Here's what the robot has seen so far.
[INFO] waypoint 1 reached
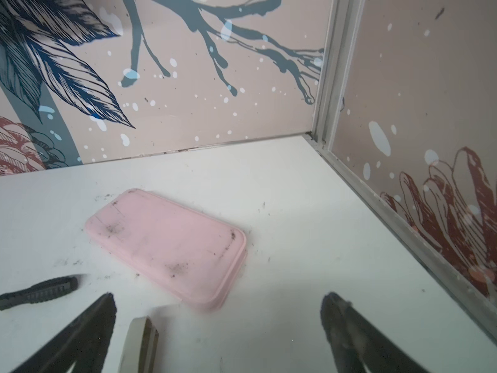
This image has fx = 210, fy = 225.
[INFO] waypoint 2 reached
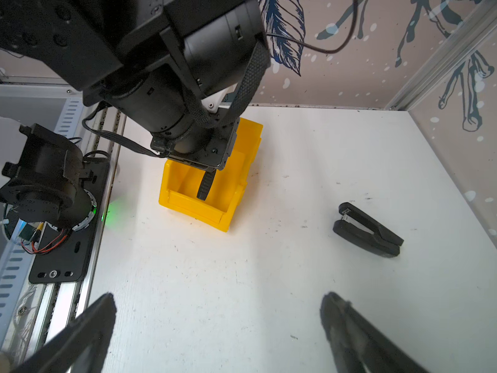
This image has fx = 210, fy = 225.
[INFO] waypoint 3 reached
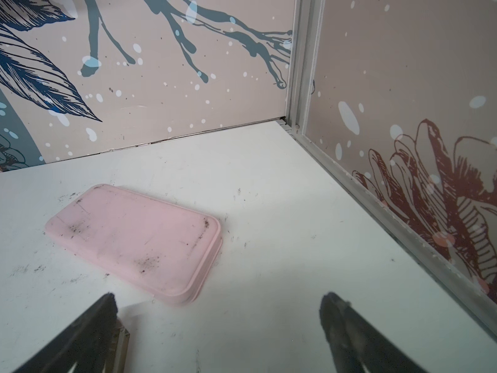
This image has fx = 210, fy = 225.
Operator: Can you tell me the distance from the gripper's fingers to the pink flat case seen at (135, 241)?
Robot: Around 15 cm.
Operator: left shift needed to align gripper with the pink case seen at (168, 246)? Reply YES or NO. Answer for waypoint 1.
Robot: YES.
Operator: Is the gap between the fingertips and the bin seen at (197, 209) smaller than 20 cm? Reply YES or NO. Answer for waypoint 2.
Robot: NO.
